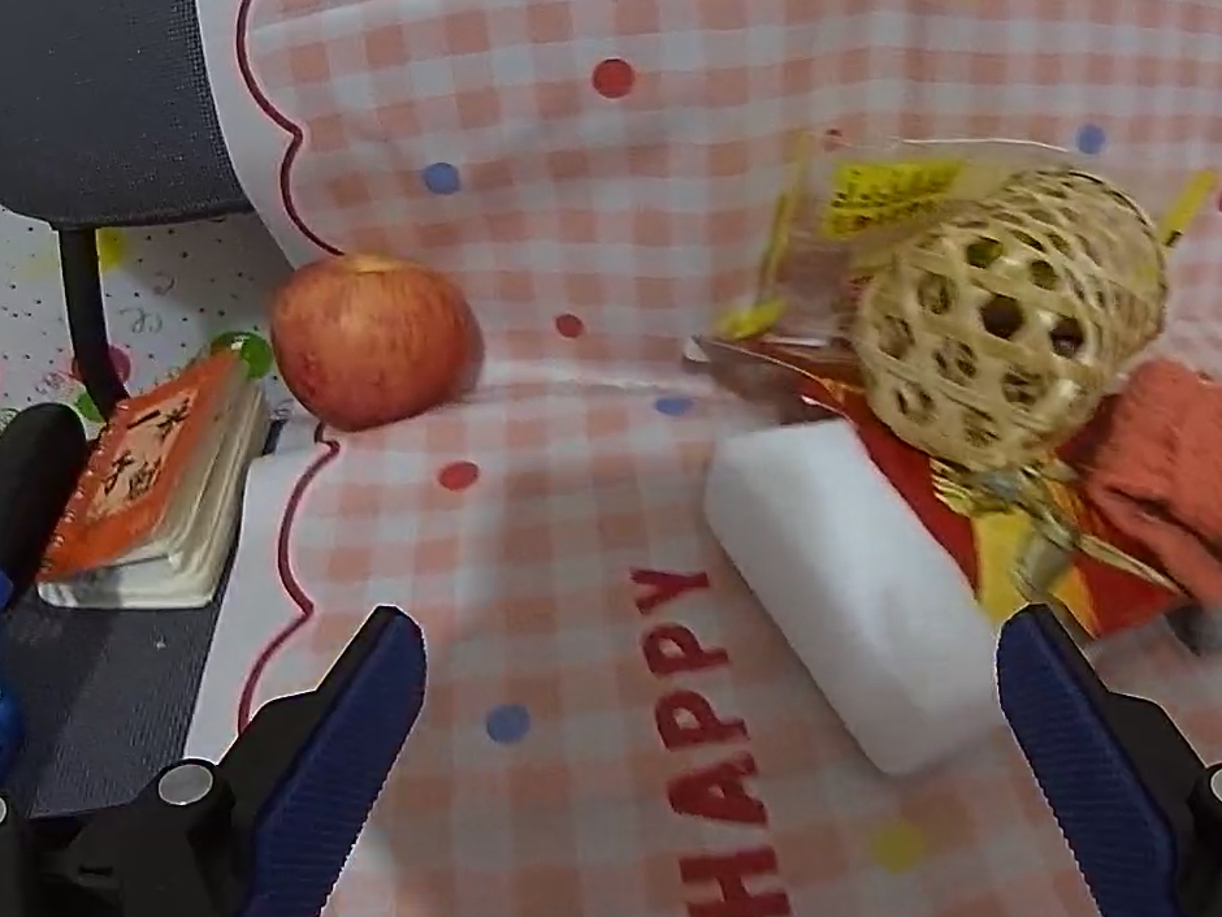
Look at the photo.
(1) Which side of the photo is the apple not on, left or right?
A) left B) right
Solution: B
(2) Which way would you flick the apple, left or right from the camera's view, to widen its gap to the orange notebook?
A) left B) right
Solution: B
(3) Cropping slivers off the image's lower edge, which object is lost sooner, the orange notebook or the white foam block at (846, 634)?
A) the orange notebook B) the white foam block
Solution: B
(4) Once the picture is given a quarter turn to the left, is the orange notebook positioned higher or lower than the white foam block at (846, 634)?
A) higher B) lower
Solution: B
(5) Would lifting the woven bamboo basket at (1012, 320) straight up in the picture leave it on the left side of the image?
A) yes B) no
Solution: B
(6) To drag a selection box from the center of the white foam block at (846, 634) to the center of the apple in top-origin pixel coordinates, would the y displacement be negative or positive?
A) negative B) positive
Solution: A
